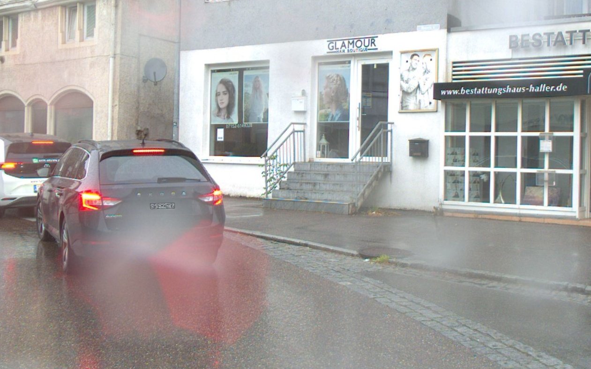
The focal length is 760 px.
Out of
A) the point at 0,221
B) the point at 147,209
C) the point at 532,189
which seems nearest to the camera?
the point at 147,209

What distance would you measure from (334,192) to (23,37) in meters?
14.1

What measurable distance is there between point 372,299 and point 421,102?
914 centimetres

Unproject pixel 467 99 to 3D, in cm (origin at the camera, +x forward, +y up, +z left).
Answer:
(1502, 163, -343)

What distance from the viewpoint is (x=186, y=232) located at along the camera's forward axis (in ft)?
26.9

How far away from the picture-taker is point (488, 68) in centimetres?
1569

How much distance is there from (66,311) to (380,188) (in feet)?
34.1

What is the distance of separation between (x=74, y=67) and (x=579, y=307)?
61.4 ft

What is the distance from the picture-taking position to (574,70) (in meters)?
14.3

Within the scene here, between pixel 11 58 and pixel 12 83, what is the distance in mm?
767

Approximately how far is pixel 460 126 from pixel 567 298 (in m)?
8.44

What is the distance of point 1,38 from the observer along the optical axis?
1026 inches

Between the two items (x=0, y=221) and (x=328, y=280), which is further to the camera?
(x=0, y=221)

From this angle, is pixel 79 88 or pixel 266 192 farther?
pixel 79 88

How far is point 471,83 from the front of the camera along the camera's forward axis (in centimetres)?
1548

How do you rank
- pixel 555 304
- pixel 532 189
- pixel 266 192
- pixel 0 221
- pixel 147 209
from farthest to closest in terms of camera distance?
pixel 266 192 → pixel 532 189 → pixel 0 221 → pixel 147 209 → pixel 555 304

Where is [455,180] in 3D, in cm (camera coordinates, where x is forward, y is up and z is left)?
(1550, 7, -329)

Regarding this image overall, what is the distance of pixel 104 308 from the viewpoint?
25.9 ft

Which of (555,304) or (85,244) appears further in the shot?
(85,244)

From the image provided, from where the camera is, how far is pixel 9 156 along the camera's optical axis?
1411cm

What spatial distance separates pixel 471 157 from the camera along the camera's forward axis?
15.1 meters

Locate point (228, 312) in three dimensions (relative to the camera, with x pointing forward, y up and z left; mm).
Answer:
(8155, -1298, 716)

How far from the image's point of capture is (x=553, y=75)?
15.2 m
